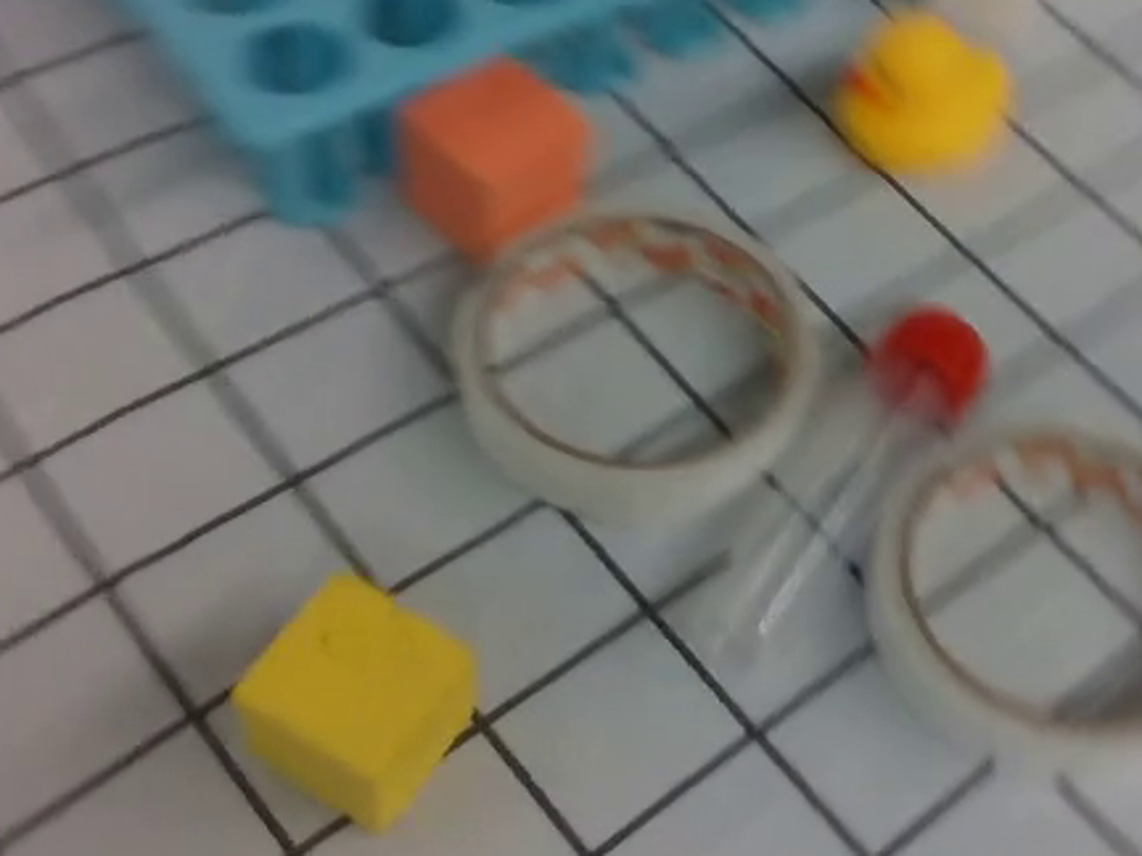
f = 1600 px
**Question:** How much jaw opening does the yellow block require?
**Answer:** 43mm.

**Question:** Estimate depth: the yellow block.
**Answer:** 327mm.

